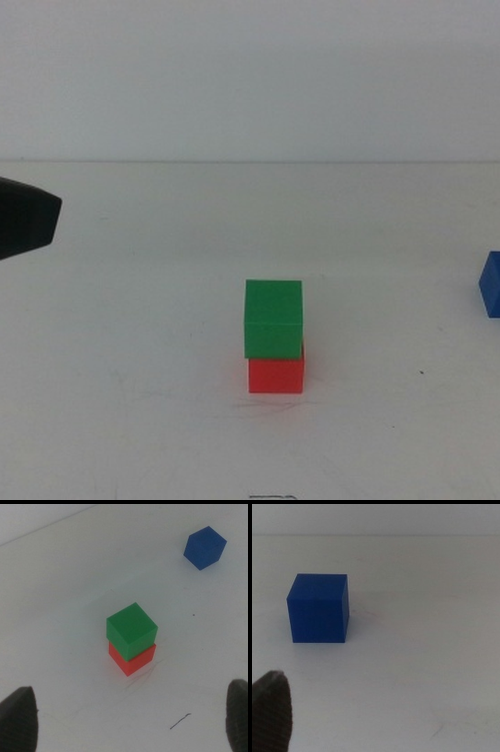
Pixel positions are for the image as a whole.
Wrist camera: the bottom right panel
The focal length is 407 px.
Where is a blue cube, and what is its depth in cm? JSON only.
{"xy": [320, 608], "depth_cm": 38.6}
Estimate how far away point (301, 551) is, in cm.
60.0
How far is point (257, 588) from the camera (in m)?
0.500
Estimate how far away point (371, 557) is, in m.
0.589
